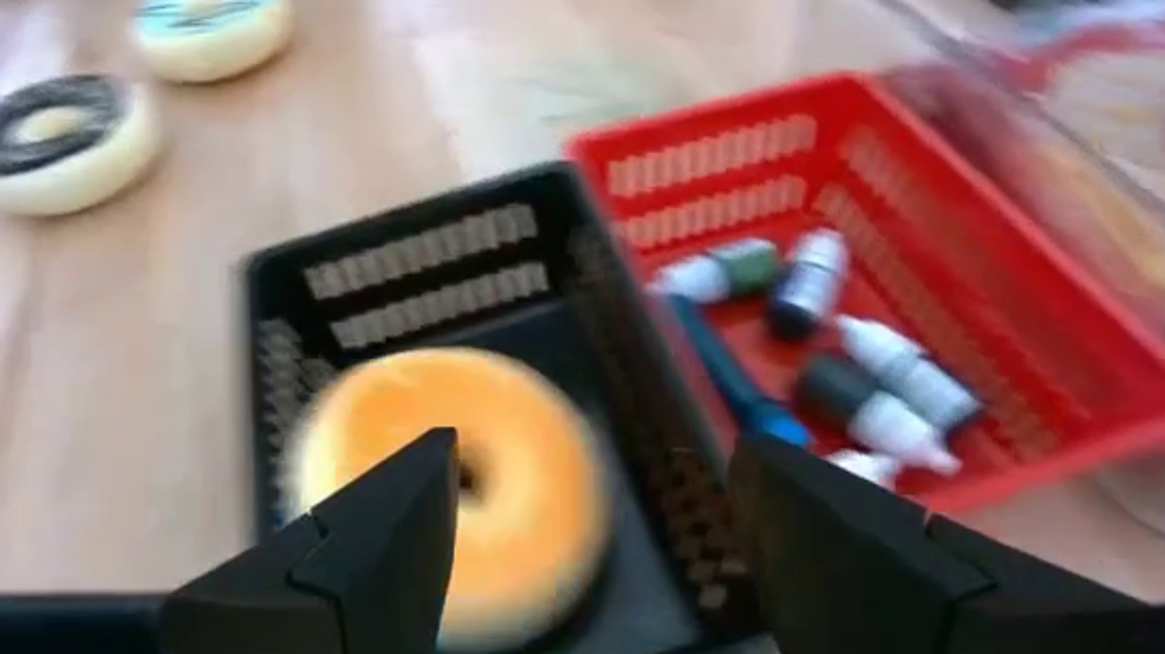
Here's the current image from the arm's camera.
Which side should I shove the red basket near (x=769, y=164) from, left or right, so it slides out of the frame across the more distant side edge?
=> right
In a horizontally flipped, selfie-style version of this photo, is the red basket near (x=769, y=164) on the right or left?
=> left
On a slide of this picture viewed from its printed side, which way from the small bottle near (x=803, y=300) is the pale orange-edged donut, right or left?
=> left
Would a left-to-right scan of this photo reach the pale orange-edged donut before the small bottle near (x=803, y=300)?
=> yes
